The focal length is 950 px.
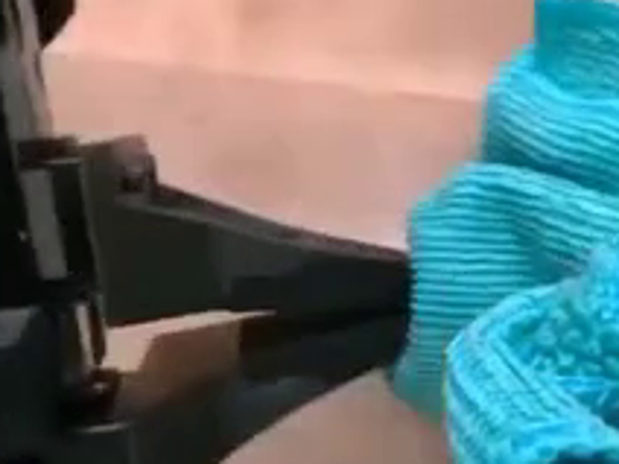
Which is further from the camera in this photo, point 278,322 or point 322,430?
point 322,430

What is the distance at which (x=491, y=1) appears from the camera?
209 millimetres

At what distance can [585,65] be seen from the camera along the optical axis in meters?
0.178

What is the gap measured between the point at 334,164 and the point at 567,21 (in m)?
0.083

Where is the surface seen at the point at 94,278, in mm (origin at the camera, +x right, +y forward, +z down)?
(-38, 179, 9)

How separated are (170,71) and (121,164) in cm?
13.0

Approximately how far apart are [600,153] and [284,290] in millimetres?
64

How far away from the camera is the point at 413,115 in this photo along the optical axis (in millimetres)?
227

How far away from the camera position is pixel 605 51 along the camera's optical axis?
0.571 feet

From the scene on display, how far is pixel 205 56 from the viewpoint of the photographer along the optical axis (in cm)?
29.1

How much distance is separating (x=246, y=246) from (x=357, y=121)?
70 millimetres

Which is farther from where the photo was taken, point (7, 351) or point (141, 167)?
point (141, 167)

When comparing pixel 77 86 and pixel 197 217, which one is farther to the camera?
pixel 77 86

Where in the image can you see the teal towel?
(564, 433)

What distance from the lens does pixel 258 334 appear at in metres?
0.188

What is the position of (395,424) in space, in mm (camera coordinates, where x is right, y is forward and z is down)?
(21, 225, 46)

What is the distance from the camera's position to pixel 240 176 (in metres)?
0.277

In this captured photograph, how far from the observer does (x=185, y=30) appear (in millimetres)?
300
